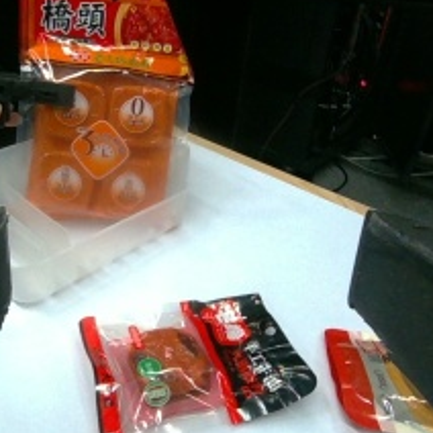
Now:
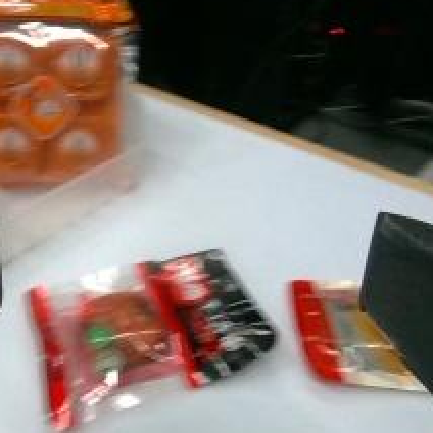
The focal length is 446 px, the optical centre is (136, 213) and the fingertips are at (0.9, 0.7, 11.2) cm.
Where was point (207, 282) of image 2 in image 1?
[246, 325]
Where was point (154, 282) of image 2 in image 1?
[197, 321]
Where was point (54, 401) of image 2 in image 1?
[106, 425]
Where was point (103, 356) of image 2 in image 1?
[151, 387]
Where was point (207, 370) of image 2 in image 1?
[246, 408]
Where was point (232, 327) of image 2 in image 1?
[270, 369]
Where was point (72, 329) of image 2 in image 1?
[123, 360]
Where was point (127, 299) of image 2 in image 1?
[173, 335]
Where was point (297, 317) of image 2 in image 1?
[332, 365]
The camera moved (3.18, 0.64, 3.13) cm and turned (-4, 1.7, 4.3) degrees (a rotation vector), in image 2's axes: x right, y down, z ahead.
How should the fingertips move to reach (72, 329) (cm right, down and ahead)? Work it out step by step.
In image 1: (123, 360)
Lens distortion: small
Without the rotation = (123, 360) rotated by (4, -1.7, -4.3) degrees = (120, 327)
Shift in x = 120 - 72 = 48 px
Pixels from centre = 120 - 136 = -16 px
Depth = (focal length * move right - pixels from centre * move ahead) / shift = (446 * 3.18 - (-16) * 3.13) / 48 = (1418.28 - (-50.08)) / 48 = 1468.36 / 48 = 30.6 cm
Right of the camera = (x - centre x) * depth / focal length = (72 - 136) * 30.6 / 446 = -4.4 cm
Down from the camera = (y - centre y) * depth / focal length = (329 - 213) * 30.6 / 446 = 8.0 cm
From the fingertips = (right, down, depth) - fingertips = (-4.4, 8.0, 30.6) - (0.9, 0.7, 11.2) = (-5.3, 7.3, 19.4) cm
Between the fingers? no
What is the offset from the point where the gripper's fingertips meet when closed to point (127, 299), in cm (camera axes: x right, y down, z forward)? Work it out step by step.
In image 1: (173, 335)
Lens distortion: small
Without the rotation = (173, 335) rotated by (4, -1.7, -4.3) degrees = (167, 299)
Shift in x = 167 - 127 = 40 px
Pixels from centre = 167 - 136 = 31 px
Depth = (focal length * move right - pixels from centre * move ahead) / shift = (446 * 3.18 - 31 * 3.13) / 40 = (1418.28 - 97.03) / 40 = 1321.25 / 40 = 33.0 cm
Right of the camera = (x - centre x) * depth / focal length = (127 - 136) * 33.0 / 446 = -0.7 cm
Down from the camera = (y - centre y) * depth / focal length = (299 - 213) * 33.0 / 446 = 6.4 cm
From the fingertips = (right, down, depth) - fingertips = (-0.7, 6.4, 33.0) - (0.9, 0.7, 11.2) = (-1.6, 5.7, 21.8) cm
Between the fingers? no
